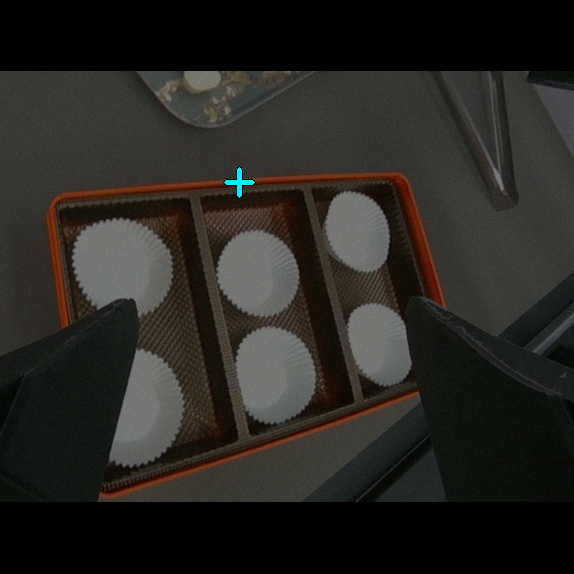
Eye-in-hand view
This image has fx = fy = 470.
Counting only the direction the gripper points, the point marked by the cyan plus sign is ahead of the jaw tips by 0.20m.
